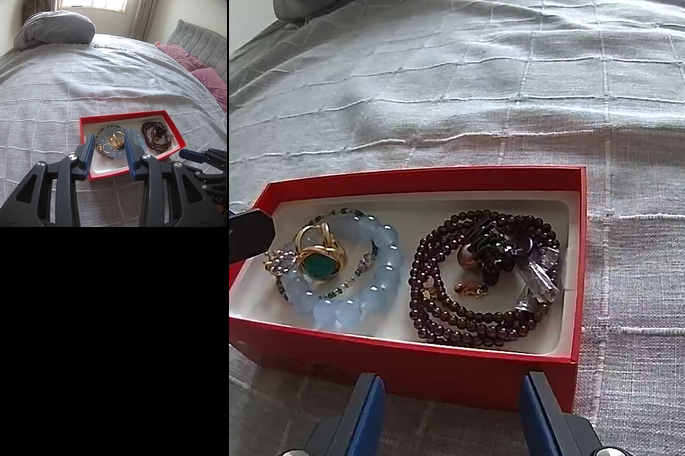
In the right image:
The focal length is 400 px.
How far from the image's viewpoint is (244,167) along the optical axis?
37.7 cm

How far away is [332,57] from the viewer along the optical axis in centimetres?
53.4

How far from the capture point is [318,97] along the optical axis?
1.430 ft

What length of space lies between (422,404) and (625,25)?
457mm

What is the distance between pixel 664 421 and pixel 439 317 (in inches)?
4.04

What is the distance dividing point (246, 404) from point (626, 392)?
0.20 m

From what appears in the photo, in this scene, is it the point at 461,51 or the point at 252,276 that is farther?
the point at 461,51

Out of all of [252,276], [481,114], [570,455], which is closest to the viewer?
[570,455]

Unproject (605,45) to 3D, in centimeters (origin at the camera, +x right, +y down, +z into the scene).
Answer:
(14.4, -18.4, 35.3)

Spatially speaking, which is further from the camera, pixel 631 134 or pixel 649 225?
pixel 631 134

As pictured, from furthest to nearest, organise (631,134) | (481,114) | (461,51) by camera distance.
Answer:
1. (461,51)
2. (481,114)
3. (631,134)

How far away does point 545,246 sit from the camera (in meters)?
0.16

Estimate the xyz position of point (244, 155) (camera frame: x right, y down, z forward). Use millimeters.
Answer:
(-234, -87, 399)

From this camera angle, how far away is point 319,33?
0.64 meters

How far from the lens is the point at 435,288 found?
0.16 m

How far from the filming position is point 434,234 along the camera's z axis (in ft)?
0.60

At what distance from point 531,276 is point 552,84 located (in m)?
0.23

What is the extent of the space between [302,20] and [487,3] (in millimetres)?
487

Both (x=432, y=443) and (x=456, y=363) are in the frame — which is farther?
(x=432, y=443)

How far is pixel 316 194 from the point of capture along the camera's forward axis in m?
0.22

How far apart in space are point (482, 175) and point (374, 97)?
248 mm

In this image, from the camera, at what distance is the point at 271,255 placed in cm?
20.4

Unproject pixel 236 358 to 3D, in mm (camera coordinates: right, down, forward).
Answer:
(-136, 76, 212)
